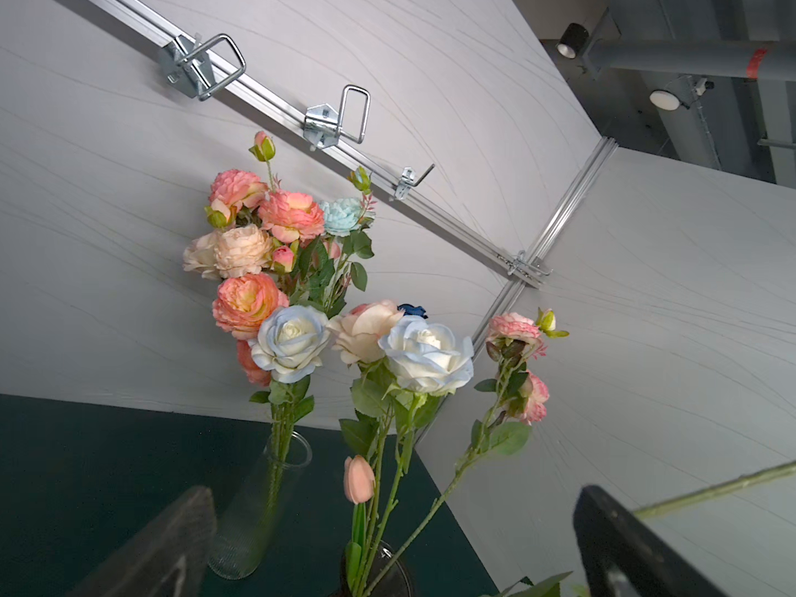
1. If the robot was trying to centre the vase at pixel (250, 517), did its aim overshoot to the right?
Yes
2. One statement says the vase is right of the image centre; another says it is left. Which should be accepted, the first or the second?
The second
